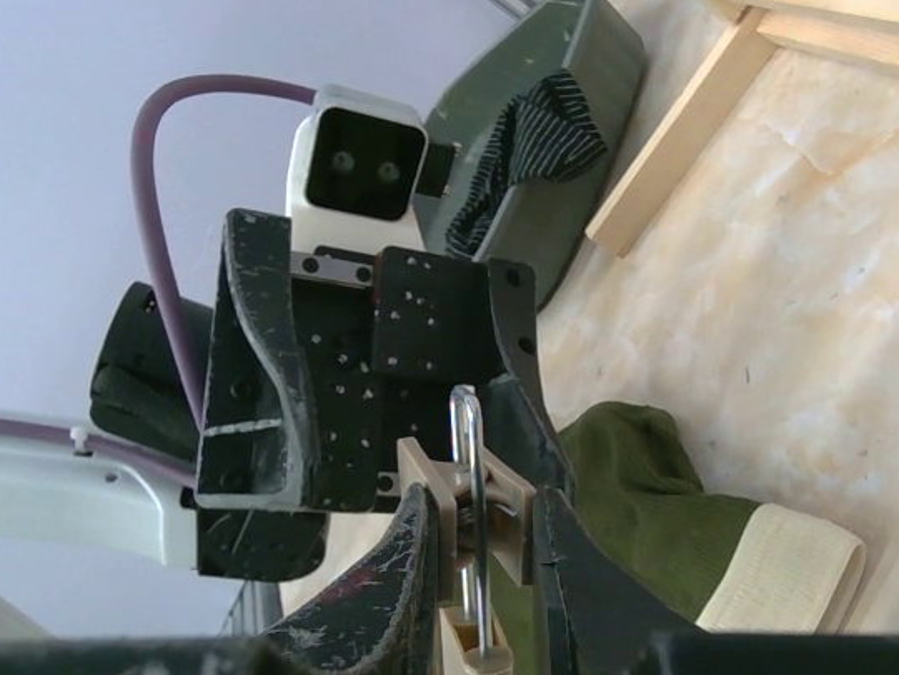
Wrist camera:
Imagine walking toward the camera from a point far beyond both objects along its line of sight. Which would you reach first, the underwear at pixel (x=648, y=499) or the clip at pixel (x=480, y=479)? the underwear
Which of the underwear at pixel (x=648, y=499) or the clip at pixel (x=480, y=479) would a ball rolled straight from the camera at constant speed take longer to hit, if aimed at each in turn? the underwear
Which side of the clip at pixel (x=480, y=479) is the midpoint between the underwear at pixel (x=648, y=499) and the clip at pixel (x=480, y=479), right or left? right
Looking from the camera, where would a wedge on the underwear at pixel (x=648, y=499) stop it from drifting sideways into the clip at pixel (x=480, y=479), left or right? left
